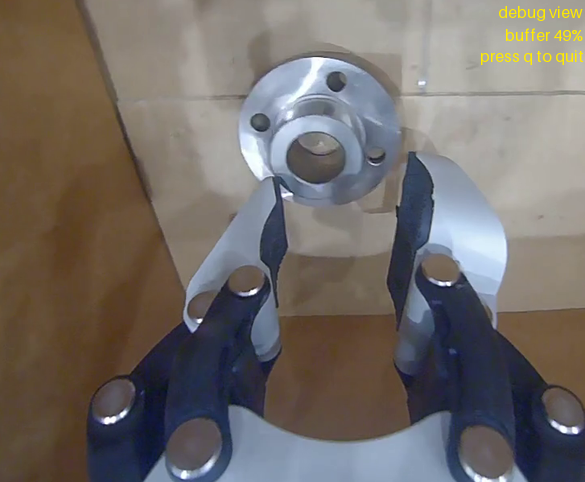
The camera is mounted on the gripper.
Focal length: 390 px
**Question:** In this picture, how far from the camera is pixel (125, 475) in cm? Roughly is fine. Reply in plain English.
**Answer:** Close to 7 centimetres.

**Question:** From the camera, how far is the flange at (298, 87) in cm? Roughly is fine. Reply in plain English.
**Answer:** I'd estimate 13 centimetres.

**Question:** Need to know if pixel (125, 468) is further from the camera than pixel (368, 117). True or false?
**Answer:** False.

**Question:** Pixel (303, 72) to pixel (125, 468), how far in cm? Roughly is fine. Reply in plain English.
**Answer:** That's roughly 11 centimetres.

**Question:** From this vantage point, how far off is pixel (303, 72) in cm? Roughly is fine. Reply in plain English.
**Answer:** Somewhere near 13 centimetres.

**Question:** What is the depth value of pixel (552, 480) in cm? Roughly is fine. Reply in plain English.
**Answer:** Maybe 6 centimetres.

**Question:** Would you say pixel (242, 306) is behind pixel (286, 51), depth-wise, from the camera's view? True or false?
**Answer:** False.

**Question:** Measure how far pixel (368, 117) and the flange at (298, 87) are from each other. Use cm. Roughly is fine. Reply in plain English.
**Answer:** About 3 centimetres.

